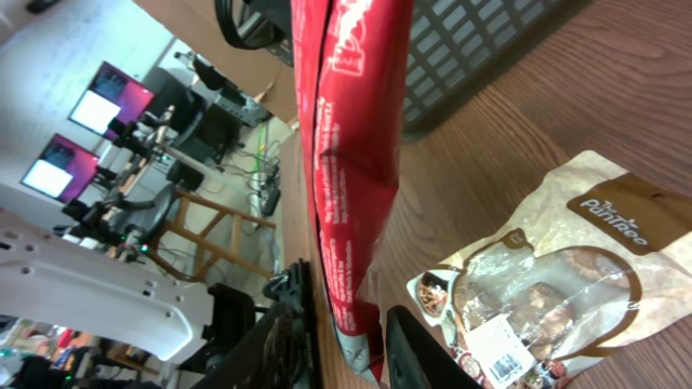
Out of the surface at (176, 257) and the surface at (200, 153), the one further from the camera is the surface at (200, 153).
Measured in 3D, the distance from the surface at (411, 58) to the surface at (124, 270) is 37 centimetres.
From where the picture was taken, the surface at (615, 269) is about 25 centimetres away.
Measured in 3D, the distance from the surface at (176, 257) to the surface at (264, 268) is 83 centimetres.
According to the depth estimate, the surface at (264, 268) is 223 centimetres from the camera.
